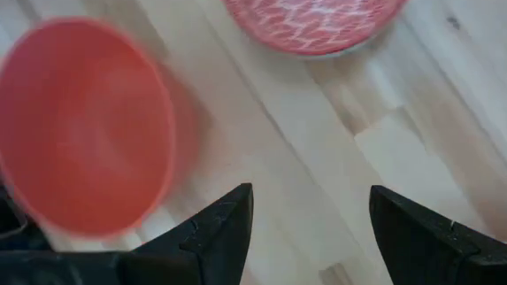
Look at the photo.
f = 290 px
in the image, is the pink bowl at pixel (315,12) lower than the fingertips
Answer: no
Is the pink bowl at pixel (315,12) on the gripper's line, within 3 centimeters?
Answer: no
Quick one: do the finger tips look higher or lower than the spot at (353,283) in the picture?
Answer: higher
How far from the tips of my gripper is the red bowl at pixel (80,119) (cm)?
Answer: 24.0 centimeters
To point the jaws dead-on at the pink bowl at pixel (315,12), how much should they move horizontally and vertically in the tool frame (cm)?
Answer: right 1.1 centimeters, up 7.6 centimeters
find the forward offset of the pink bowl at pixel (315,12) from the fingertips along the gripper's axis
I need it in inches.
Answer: 5.6 inches
